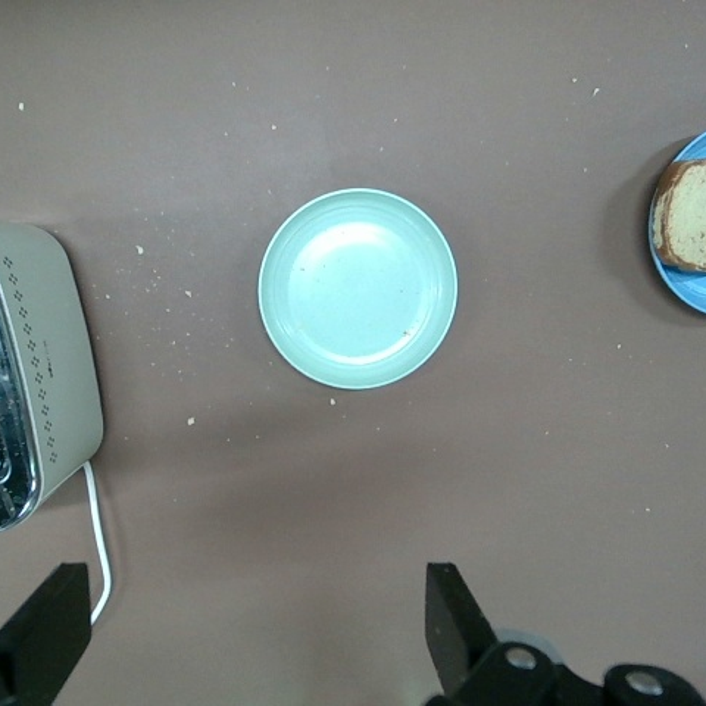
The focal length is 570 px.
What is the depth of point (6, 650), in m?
0.113
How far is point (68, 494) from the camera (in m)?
0.618
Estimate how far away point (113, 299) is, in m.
0.589
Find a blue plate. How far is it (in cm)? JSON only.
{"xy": [358, 278], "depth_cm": 58.7}
